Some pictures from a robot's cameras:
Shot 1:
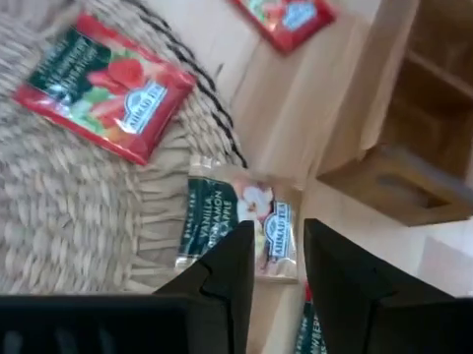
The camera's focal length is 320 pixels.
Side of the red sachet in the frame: left.
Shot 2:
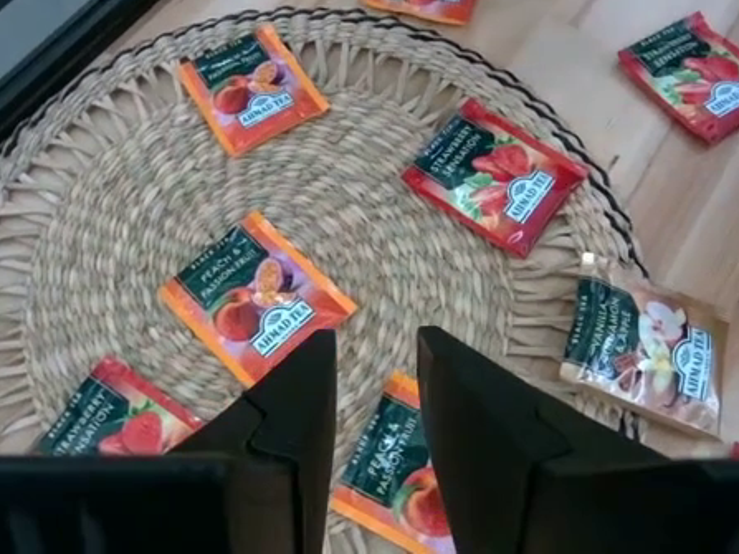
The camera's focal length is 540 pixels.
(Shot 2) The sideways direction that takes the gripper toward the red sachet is right.
